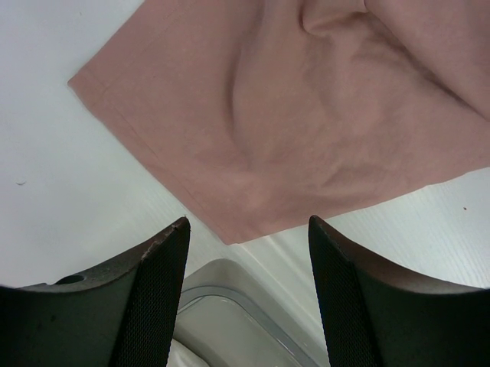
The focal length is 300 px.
Horizontally, the cloth seen at (276,112) is offset from the gripper to the right.
